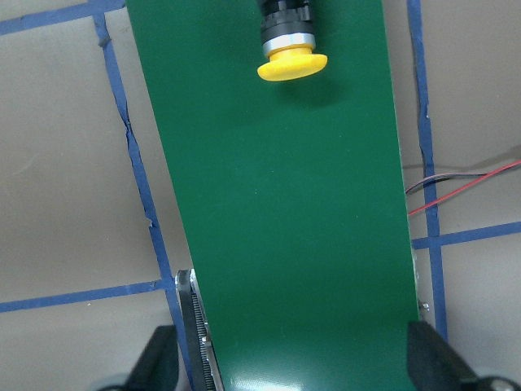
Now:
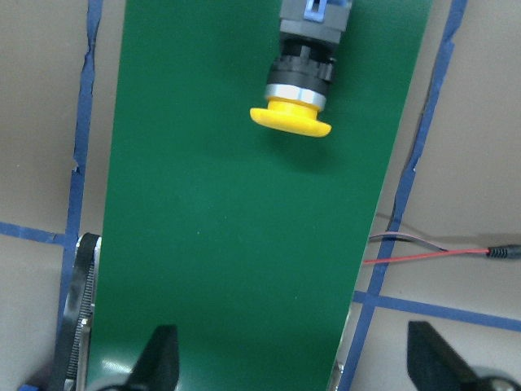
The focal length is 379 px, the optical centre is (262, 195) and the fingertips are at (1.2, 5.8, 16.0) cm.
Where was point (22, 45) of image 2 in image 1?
[77, 146]
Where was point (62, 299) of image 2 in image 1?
[179, 331]
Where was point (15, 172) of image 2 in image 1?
[107, 244]
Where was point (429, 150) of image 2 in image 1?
[433, 94]
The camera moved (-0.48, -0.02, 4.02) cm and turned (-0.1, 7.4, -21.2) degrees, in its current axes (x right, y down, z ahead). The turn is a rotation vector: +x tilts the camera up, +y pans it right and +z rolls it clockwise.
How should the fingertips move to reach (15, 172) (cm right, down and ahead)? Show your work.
Same point in image 1: (107, 244)
Lens distortion: small
Corrected for the turn = (107, 244) rotated by (0.1, -7.4, 21.2) degrees = (40, 174)
Parallax in x = 40 - 15 = 25 px
Pixels from centre = 40 - 262 = -222 px
Depth = (focal length * move right - pixels from centre * move ahead) / parallax = (379 * (-0.48) - (-222) * 4.02) / 25 = (-181.92 - (-892.44)) / 25 = 710.52 / 25 = 28.4 cm
Right of the camera = (x - centre x) * depth / focal length = (15 - 262) * 28.4 / 379 = -18.5 cm
Down from the camera = (y - centre y) * depth / focal length = (172 - 195) * 28.4 / 379 = -1.7 cm
Offset = (right, down, depth) - fingertips = (-18.5, -1.7, 28.4) - (1.2, 5.8, 16.0) = (-19.7, -7.5, 12.4) cm
Would closing now pinch that exact spot? no
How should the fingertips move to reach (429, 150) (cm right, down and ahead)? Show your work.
Same point in image 1: (433, 94)
Lens distortion: small
Corrected for the turn = (433, 94) rotated by (0.1, -7.4, 21.2) degrees = (401, 155)
Parallax in x = 401 - 429 = -28 px
Pixels from centre = 401 - 262 = 139 px
Depth = (focal length * move right - pixels from centre * move ahead) / parallax = (379 * (-0.48) - 139 * 4.02) / (-28) = (-181.92 - 558.78) / (-28) = -740.7 / (-28) = 26.5 cm
Right of the camera = (x - centre x) * depth / focal length = (429 - 262) * 26.5 / 379 = 11.7 cm
Down from the camera = (y - centre y) * depth / focal length = (150 - 195) * 26.5 / 379 = -3.1 cm
Offset = (right, down, depth) - fingertips = (11.7, -3.1, 26.5) - (1.2, 5.8, 16.0) = (10.5, -8.9, 10.5) cm
Would closing now pinch that exact spot? no
